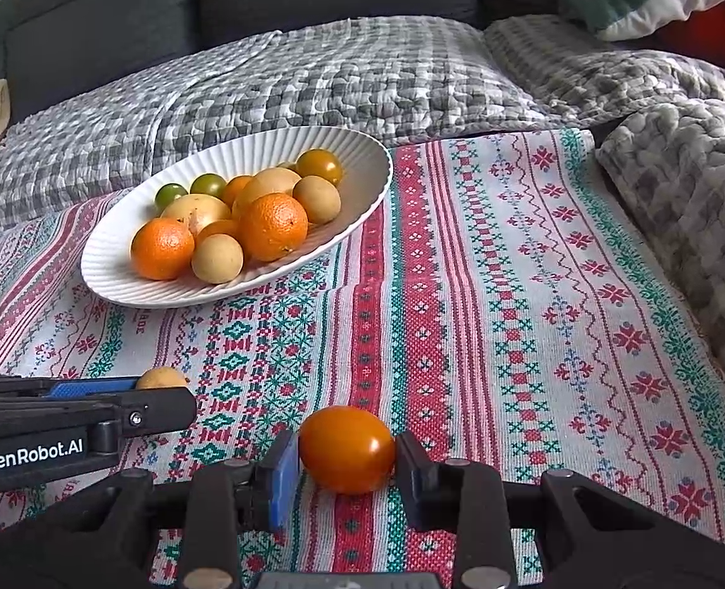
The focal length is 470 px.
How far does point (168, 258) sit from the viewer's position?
248 mm

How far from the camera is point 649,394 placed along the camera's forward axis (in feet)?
0.55

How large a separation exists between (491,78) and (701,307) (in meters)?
0.28

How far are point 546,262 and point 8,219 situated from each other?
22.61 inches

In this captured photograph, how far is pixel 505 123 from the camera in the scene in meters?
0.33

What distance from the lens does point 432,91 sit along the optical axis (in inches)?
14.61

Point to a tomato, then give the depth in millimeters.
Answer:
[347,448], 132 millimeters

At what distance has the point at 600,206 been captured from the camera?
0.28 meters

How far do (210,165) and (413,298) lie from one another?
224 mm

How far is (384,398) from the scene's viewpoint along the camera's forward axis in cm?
19.7

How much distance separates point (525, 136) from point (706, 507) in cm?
26.5

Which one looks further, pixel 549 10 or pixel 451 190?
pixel 549 10

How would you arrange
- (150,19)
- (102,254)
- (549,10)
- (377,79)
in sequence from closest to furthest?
(102,254), (377,79), (549,10), (150,19)

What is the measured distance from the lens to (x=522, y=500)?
87 millimetres

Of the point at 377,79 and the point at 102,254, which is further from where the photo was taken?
the point at 377,79

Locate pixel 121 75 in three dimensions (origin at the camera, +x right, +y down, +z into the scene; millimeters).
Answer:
(-509, -484, 845)

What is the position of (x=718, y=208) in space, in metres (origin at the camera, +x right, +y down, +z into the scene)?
(0.199, -0.052, 0.205)

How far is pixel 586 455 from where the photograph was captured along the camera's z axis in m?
0.15
